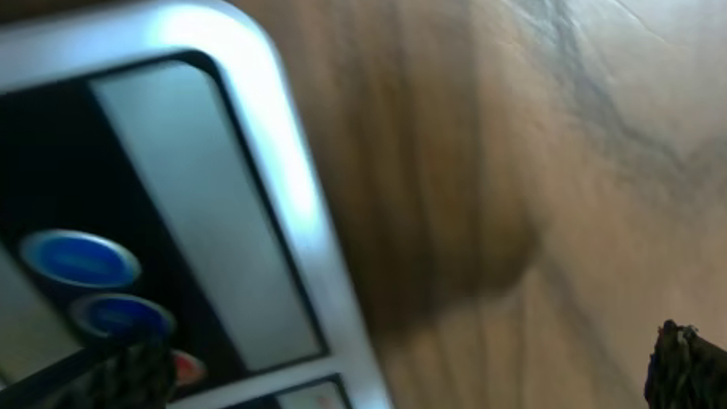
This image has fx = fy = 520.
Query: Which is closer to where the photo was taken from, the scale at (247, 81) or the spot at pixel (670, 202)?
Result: The scale at (247, 81).
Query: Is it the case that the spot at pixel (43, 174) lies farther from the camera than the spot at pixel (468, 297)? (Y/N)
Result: N.
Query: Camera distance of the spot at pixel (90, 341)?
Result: 9.9 cm.
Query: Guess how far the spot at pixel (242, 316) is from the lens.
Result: 10.2 cm.
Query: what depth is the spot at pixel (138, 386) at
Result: 9.5 cm.
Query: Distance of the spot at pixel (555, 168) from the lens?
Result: 10.6 cm.
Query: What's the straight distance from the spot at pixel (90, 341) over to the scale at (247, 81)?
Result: 5.7 cm.
